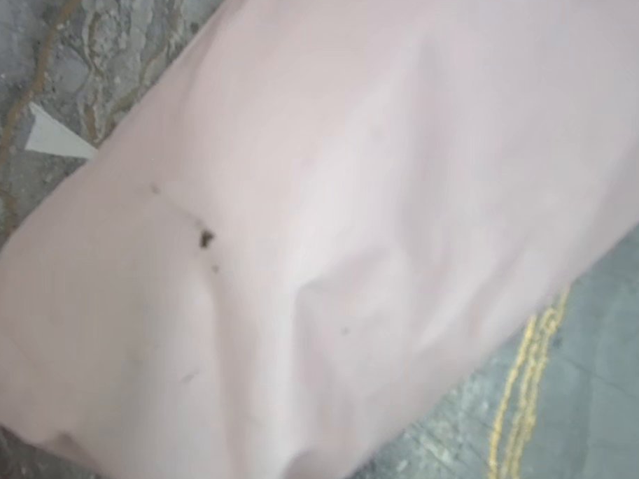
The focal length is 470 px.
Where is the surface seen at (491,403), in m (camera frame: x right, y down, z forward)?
(0.036, 0.034, 0.109)

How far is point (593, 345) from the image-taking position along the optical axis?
0.361ft

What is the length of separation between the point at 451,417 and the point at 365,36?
7.7cm

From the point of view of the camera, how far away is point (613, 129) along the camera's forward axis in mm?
84

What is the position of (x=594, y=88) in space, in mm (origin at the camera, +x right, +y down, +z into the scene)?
(41, -22, 82)

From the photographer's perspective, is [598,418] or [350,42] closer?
[350,42]

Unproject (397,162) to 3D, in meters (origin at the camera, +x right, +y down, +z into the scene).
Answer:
(0.011, -0.010, 0.072)

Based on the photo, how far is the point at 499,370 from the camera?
109mm

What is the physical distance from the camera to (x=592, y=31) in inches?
3.16

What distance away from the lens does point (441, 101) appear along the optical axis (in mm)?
74

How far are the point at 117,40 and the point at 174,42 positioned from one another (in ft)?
0.042

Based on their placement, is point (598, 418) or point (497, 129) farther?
point (598, 418)

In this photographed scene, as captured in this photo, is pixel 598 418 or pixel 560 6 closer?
pixel 560 6

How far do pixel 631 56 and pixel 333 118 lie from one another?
0.049 meters

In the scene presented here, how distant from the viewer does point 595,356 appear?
0.110 meters

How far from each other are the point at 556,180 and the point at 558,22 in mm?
22

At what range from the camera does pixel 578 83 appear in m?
0.080

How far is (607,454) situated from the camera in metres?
0.112

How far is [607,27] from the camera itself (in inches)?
3.20

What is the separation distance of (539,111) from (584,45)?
1.2 centimetres

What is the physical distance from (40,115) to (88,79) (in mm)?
13
